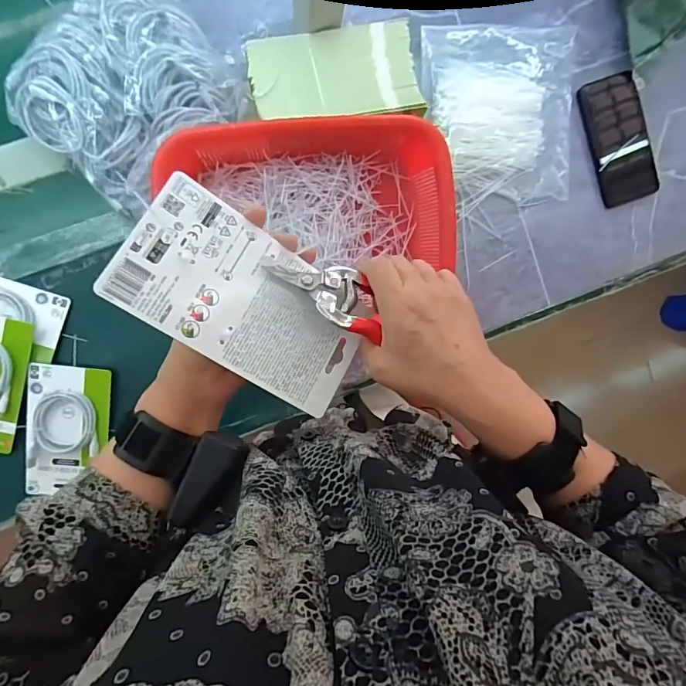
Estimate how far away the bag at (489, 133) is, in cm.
58.6
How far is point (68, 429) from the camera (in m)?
0.567
